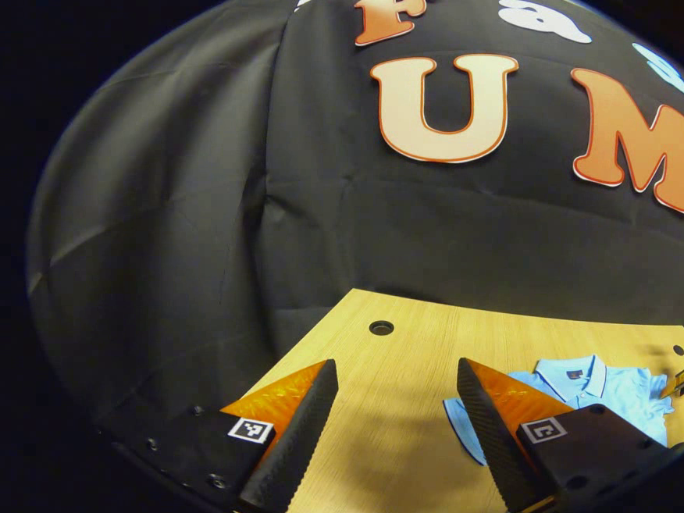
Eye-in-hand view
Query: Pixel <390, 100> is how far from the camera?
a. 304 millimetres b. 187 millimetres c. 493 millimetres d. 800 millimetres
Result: c. 493 millimetres
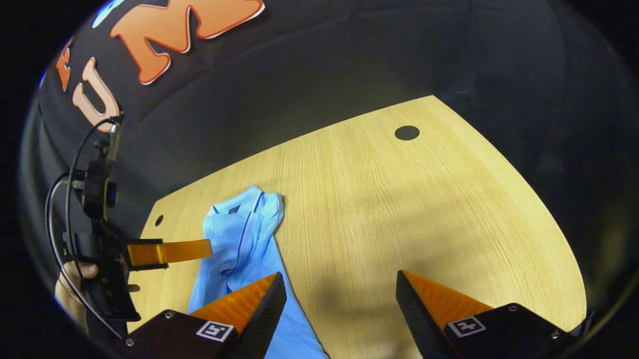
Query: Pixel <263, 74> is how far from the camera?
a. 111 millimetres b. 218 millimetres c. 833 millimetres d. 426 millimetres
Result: d. 426 millimetres
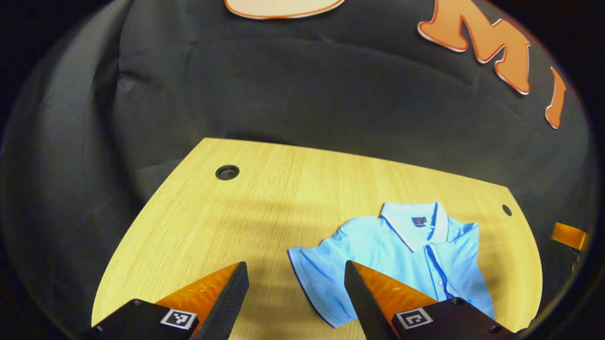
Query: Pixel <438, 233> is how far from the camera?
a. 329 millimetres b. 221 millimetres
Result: a. 329 millimetres
